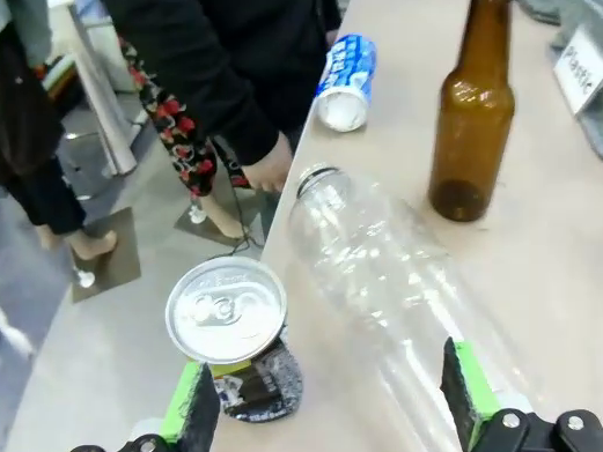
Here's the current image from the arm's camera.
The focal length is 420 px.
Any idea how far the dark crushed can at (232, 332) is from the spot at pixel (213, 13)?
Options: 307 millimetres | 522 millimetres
522 millimetres
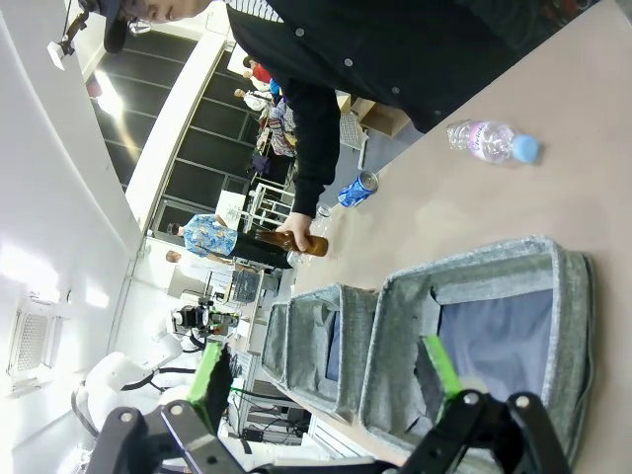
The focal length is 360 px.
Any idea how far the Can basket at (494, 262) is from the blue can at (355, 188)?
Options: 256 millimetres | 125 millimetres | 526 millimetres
526 millimetres
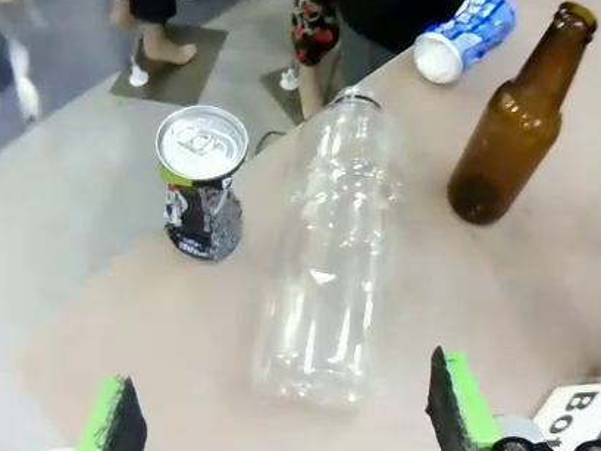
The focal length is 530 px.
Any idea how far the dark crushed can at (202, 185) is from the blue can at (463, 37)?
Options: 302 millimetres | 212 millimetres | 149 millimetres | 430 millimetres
302 millimetres
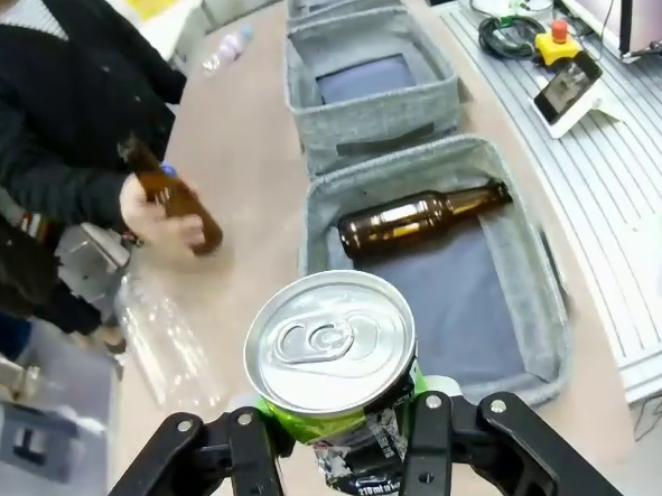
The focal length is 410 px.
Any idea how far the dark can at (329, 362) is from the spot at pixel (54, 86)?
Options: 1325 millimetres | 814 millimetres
814 millimetres
